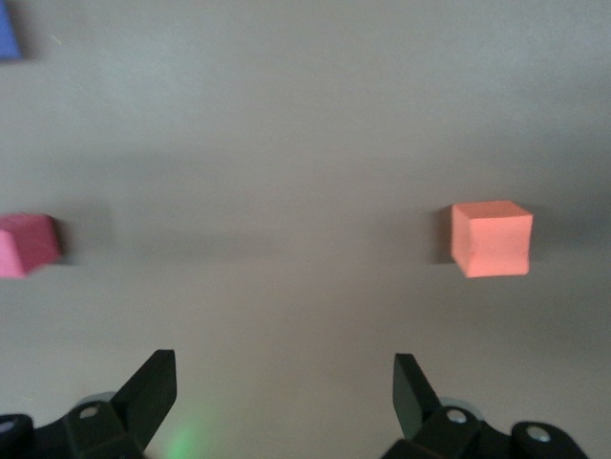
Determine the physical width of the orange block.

0.074 m.

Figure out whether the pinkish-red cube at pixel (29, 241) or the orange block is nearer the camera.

The orange block.

